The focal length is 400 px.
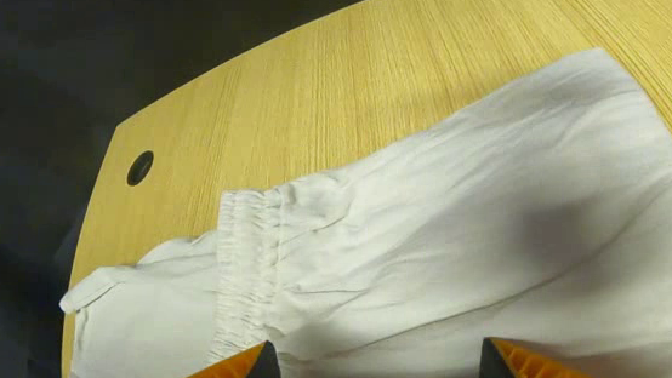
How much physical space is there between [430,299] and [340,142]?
0.626 ft

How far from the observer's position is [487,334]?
14.8 cm

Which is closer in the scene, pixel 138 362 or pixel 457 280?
pixel 457 280

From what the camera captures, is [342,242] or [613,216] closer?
[613,216]

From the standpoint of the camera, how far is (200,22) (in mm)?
411

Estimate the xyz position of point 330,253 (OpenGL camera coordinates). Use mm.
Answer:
(-4, -45, -235)

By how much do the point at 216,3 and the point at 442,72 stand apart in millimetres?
276

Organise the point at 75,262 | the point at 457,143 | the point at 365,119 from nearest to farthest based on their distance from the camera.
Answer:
the point at 457,143 < the point at 365,119 < the point at 75,262

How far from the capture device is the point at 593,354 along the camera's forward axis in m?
0.121

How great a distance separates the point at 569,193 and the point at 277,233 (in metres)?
0.166

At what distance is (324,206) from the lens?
0.255 metres

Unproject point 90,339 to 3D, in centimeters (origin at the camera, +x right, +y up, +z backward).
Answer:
(-29.8, -20.3, -36.5)

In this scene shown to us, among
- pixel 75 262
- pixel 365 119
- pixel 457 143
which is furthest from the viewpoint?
pixel 75 262

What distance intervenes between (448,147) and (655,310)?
0.159 meters

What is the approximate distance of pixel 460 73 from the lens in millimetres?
297

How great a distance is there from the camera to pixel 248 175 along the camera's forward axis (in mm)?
363

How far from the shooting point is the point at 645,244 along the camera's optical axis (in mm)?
127

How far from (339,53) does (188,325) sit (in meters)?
0.329

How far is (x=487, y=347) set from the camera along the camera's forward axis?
0.137 m

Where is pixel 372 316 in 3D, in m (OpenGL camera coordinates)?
(0.017, -0.071, -0.179)

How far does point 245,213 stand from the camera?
0.237 metres

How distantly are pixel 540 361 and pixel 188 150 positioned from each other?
42.6 cm

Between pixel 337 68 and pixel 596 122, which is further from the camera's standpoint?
pixel 337 68
